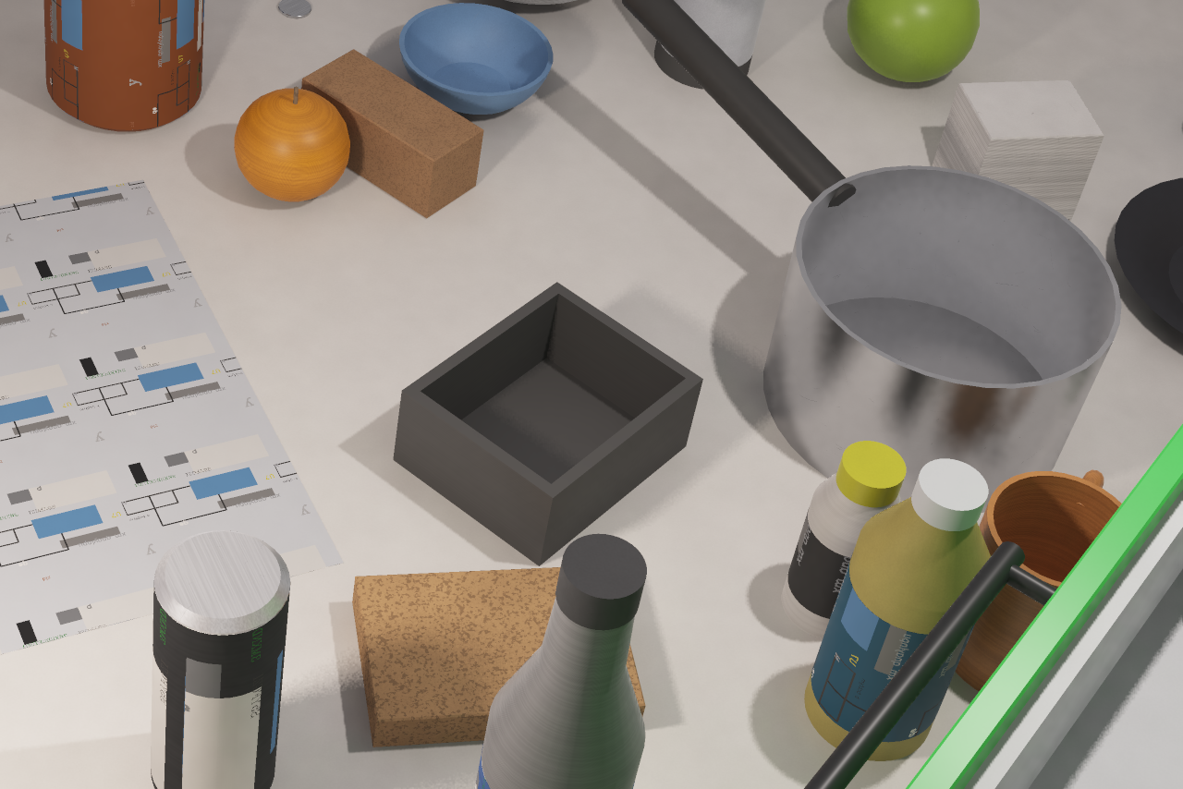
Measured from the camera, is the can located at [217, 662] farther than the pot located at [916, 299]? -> no
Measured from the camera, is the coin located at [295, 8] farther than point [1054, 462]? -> yes
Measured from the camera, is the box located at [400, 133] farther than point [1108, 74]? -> no
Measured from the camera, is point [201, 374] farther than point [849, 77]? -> no
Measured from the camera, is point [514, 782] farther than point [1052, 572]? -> no
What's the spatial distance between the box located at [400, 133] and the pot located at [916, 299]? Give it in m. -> ~0.304 m
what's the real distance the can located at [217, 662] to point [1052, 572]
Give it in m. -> ~0.435 m
